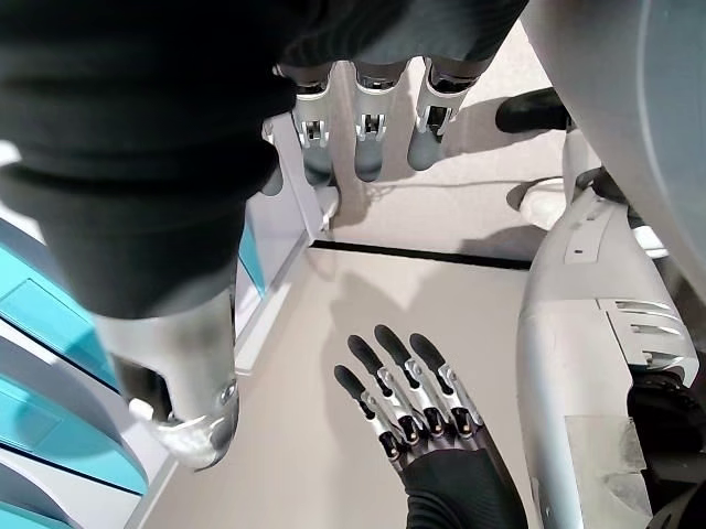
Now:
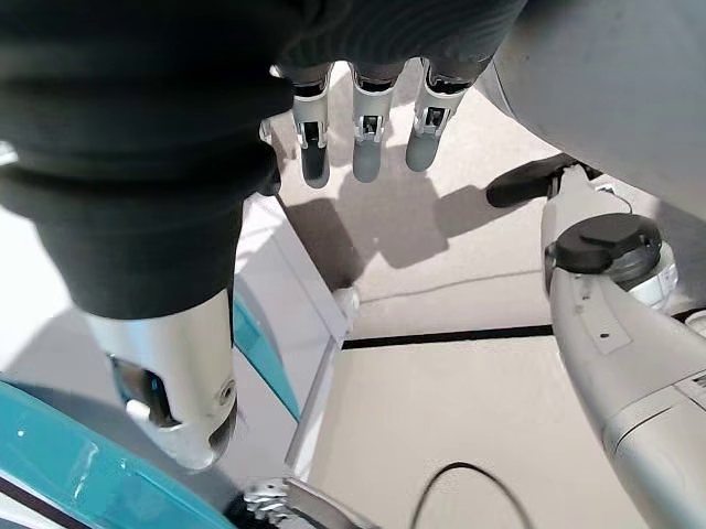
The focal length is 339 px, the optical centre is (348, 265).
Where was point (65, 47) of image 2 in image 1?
on the gripper
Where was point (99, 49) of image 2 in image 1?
on the gripper
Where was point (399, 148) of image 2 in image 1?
hidden
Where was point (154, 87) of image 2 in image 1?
on the gripper
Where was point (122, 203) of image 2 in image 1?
on the gripper
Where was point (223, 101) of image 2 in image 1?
on the gripper
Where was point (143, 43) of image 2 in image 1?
on the gripper
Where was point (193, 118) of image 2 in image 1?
on the gripper
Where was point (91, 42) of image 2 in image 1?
on the gripper
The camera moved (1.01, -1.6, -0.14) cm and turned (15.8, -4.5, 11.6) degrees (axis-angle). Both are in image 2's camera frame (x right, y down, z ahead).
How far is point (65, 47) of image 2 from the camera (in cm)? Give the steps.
Same point in image 1: it moves with the camera, so can't triangulate
Estimated depth ≈ 3.7 cm
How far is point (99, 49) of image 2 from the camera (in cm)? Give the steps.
Same point in image 1: it moves with the camera, so can't triangulate
Estimated depth ≈ 3.8 cm
